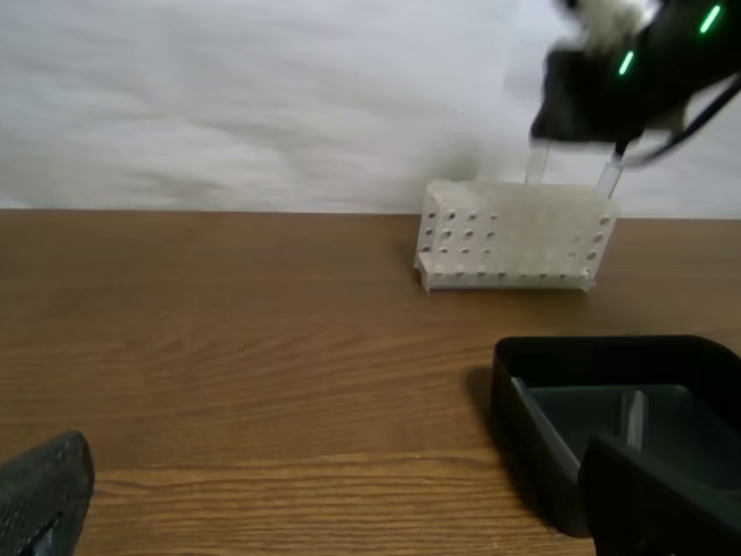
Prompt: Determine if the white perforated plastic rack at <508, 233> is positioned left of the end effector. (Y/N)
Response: N

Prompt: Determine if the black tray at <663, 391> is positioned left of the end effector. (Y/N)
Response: N

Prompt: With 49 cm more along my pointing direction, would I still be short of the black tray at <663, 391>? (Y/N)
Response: N

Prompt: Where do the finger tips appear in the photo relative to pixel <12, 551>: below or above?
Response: above

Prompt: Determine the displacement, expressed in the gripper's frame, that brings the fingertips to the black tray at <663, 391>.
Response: right: 24.6 cm; down: 17.1 cm; forward: 23.9 cm

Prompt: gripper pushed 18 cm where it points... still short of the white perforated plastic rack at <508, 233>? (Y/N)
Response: Y

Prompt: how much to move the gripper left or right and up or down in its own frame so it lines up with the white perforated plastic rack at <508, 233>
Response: right: 15.6 cm; down: 9.7 cm

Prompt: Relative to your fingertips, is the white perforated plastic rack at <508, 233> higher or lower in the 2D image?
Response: higher

